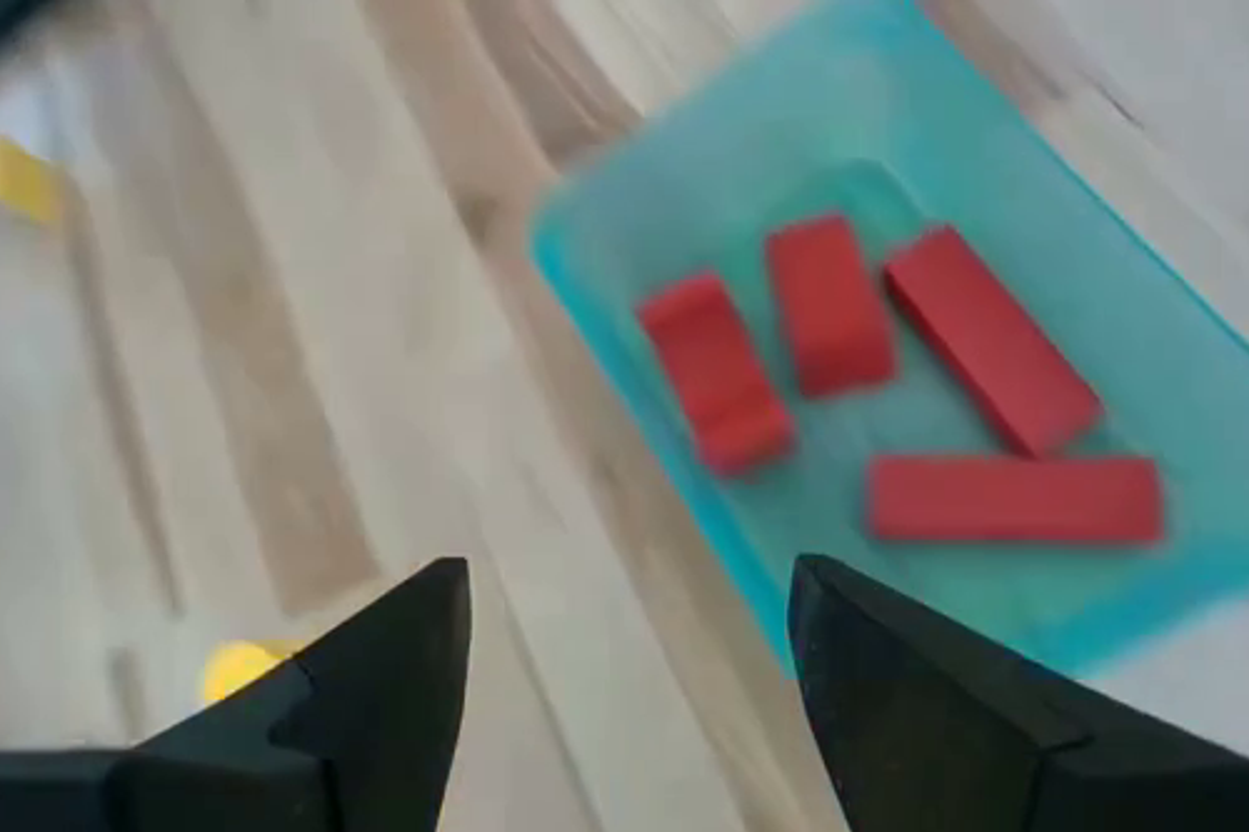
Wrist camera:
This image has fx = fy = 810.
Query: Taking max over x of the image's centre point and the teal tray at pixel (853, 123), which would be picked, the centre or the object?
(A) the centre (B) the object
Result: B
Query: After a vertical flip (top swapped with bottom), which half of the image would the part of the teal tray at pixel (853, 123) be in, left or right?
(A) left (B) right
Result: B
